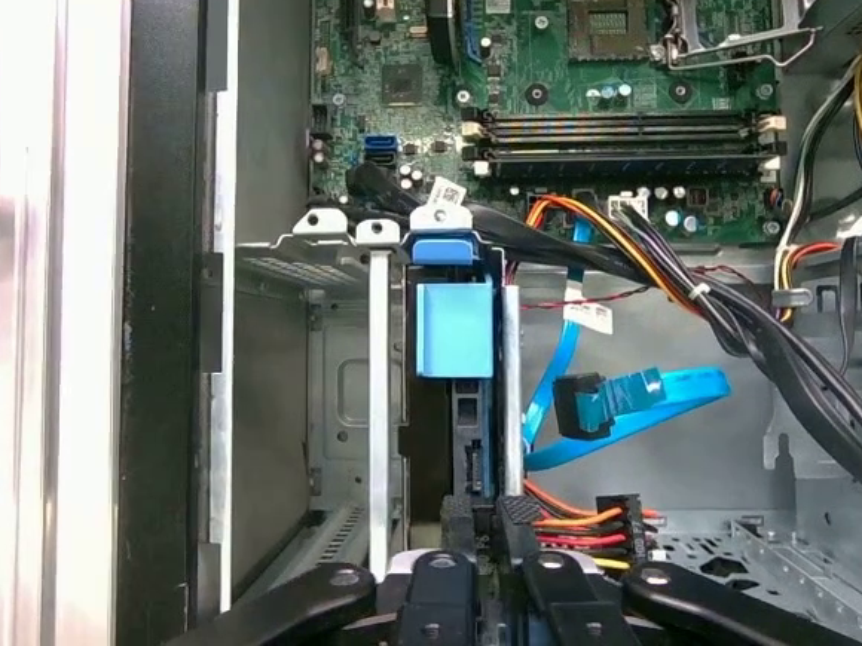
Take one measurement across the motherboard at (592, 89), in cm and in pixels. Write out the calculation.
Actual size ≈ 24.2 cm
Edges: (312, 89), (776, 89)
Size in pixels = 776 − 312 = 464 px
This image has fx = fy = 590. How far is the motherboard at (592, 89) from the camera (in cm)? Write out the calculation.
Depth = focal length × actual size ÷ size in pixels = 590 × 24.2 ÷ 464 = 30.8 cm
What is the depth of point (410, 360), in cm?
16.7
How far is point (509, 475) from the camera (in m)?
0.170
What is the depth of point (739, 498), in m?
0.308
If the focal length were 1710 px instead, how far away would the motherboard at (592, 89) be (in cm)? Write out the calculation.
Depth = focal length × actual size ÷ size in pixels = 1710 × 24.2 ÷ 464 = 89.2 cm
